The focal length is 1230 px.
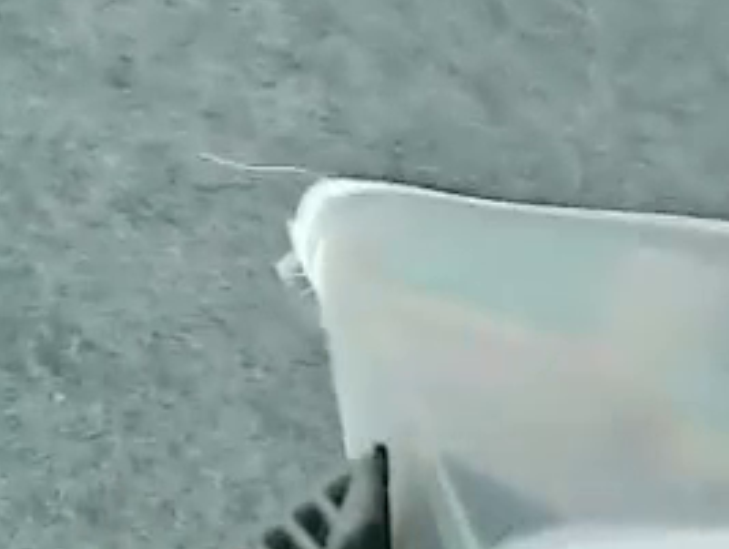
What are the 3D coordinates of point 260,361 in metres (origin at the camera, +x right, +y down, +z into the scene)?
(-0.026, 0.022, 0.314)

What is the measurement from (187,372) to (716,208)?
14.4 cm

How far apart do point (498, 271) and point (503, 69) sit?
61 mm

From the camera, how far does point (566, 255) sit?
0.310 metres

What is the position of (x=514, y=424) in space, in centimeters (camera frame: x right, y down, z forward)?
(3.4, 3.5, 28.0)

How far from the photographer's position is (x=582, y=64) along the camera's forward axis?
1.091ft

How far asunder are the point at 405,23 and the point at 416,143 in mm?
34

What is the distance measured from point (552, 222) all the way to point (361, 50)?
70 millimetres

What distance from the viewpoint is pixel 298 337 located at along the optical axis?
315mm

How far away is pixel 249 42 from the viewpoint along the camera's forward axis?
337 millimetres

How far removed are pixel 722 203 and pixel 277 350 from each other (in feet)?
0.404

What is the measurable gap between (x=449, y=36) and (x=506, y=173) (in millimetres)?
41

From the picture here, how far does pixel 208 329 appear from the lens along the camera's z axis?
31.6 centimetres

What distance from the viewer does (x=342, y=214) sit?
0.320 m

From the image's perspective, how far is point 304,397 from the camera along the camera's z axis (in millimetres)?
311

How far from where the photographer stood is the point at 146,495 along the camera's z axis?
305 mm

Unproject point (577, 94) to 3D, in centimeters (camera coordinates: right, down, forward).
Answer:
(5.7, -4.9, 33.1)

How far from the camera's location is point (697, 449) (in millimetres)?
277
